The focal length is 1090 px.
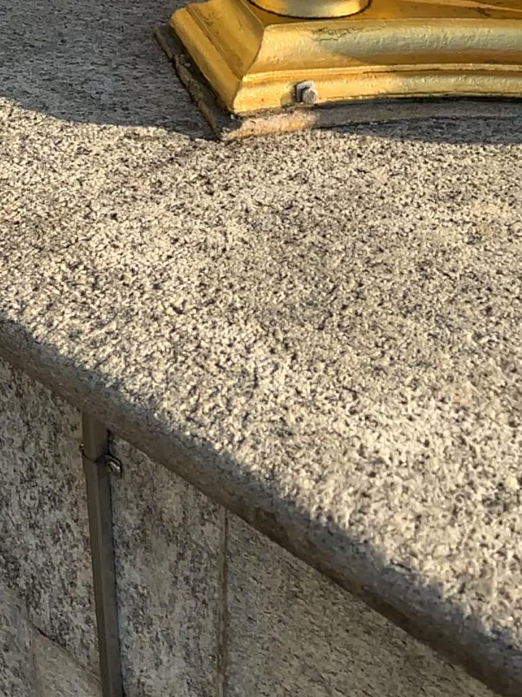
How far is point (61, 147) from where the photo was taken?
0.84 metres

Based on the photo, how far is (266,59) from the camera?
34.2 inches

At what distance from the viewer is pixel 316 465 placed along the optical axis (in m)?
0.59

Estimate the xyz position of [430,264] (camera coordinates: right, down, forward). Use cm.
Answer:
(11, -6, 73)

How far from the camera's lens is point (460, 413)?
24.3 inches

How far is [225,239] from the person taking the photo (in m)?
0.75

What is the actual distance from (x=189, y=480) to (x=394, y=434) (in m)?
0.11

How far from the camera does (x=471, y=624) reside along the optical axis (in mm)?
522

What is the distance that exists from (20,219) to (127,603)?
417mm

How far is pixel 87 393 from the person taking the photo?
644 millimetres

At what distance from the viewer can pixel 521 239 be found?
2.47ft

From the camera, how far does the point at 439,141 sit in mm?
861

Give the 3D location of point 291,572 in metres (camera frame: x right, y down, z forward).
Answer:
(0.02, 0.16, 0.83)

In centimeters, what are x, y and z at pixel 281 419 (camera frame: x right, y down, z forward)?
(1, 4, 62)
